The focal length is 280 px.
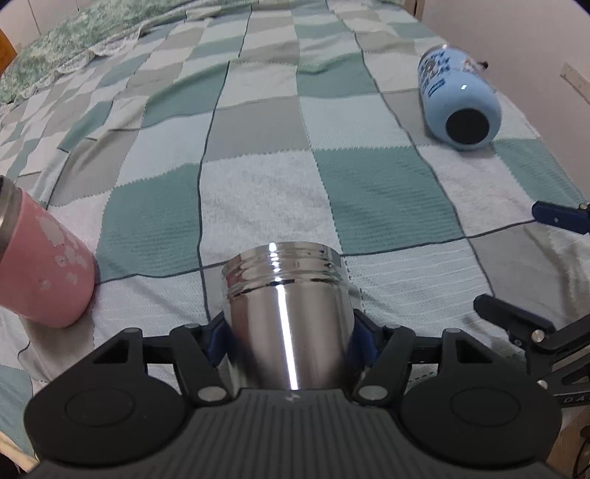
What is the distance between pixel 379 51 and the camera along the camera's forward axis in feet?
1.08

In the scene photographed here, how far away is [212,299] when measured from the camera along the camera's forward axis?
0.17m

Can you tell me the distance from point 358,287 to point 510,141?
26.0cm

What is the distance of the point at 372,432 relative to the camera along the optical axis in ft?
0.16

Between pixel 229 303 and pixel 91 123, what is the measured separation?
15.03 inches

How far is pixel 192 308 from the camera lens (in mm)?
169

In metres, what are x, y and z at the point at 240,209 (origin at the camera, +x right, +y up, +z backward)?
(-0.040, 0.028, -0.204)

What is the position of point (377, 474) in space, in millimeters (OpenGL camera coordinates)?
(16, -43, -36)

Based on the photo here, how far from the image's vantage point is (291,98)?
28.6 cm

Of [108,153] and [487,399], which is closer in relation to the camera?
[487,399]

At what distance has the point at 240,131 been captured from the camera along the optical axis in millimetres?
258

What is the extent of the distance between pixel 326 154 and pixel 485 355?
204 millimetres

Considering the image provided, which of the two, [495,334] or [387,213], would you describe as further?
[387,213]

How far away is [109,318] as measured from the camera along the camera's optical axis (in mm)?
167

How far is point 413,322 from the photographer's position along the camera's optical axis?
0.505 feet

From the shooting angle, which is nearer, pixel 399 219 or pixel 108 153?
pixel 399 219

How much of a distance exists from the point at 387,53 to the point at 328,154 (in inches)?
10.28

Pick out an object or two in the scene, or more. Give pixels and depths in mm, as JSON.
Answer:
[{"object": "bed", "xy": [369, 192], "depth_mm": 210}]
